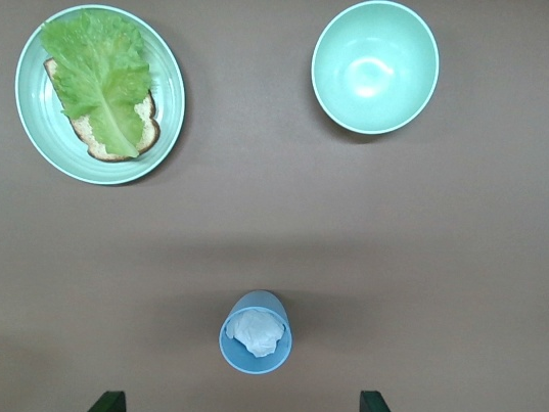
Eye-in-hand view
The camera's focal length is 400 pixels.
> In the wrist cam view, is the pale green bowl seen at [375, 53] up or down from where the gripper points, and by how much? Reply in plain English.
Target offset 261 millimeters up.
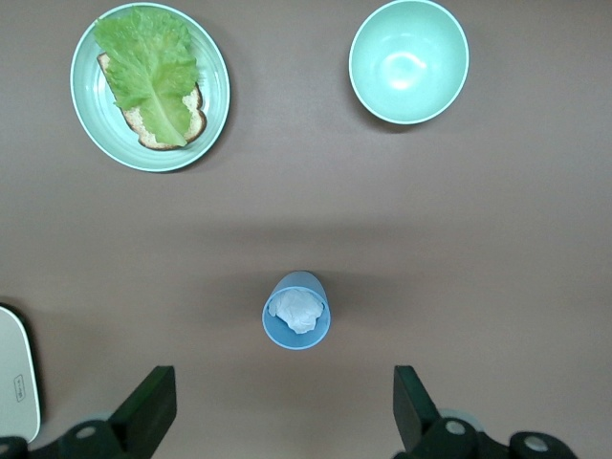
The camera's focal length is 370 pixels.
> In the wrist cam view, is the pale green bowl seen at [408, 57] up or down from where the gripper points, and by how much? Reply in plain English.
Target offset 252 millimeters up.
